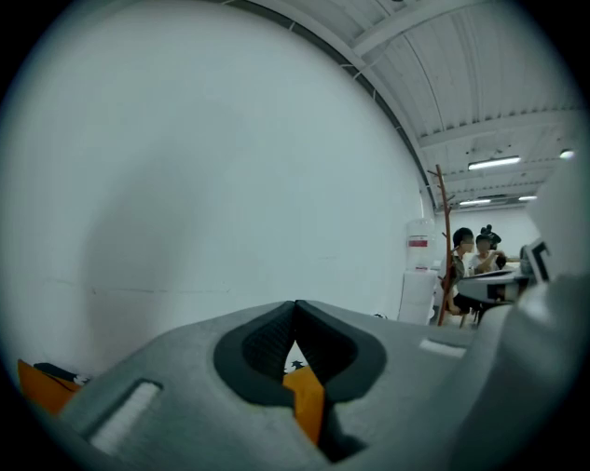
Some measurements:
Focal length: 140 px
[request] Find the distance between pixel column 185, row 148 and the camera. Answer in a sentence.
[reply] From the viewpoint of this photo, pixel column 185, row 148 is 25.0 cm away.
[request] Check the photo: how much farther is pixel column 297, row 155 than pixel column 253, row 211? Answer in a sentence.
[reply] Pixel column 297, row 155 sits deeper in the scene than pixel column 253, row 211, by 8.8 cm.
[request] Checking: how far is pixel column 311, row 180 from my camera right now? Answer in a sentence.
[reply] Measured from the camera, pixel column 311, row 180 is 46.7 cm away.
